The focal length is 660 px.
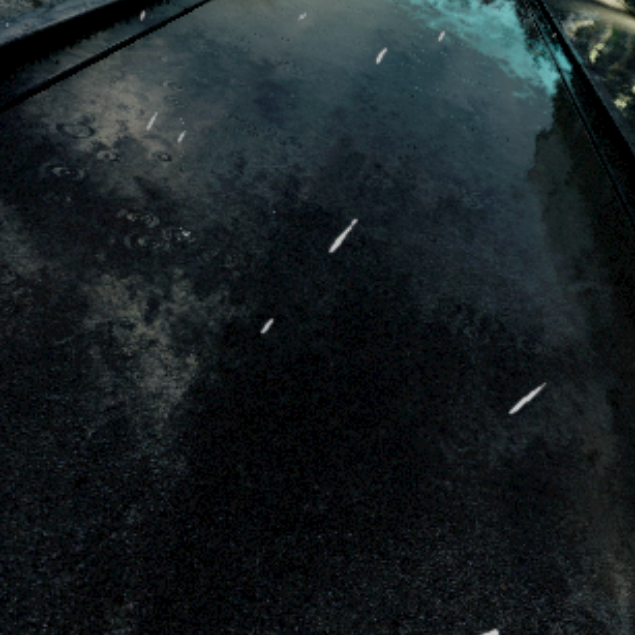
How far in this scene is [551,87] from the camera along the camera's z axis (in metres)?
12.7

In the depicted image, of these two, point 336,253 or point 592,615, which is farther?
point 336,253

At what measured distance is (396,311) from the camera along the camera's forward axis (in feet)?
17.1

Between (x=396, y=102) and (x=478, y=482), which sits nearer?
(x=478, y=482)

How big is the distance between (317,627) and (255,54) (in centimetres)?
831

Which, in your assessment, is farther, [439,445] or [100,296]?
[100,296]

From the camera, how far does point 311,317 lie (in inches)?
193

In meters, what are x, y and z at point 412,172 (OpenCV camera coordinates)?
(1.14, -1.66, 7.54)

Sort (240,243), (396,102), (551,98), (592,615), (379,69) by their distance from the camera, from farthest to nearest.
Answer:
(551,98) > (379,69) > (396,102) > (240,243) > (592,615)

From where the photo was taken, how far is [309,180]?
22.1 feet

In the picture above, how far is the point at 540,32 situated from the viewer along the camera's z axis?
1749 cm

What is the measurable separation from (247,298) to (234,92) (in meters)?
4.17

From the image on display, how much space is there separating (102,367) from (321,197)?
121 inches

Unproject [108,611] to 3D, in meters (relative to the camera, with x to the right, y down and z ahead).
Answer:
(-0.85, 1.24, 2.95)

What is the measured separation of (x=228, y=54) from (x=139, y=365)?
20.8 ft

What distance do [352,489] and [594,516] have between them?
1.54m

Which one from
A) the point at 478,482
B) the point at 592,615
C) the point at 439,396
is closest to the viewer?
the point at 592,615

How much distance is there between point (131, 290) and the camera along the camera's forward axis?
15.6 feet

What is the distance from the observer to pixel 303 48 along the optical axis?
10.4 meters

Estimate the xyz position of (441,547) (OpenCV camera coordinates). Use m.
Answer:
(0.68, 1.24, 3.47)

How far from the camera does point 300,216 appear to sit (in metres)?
6.11

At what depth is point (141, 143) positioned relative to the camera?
6.55 meters

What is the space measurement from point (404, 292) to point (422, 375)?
103 cm
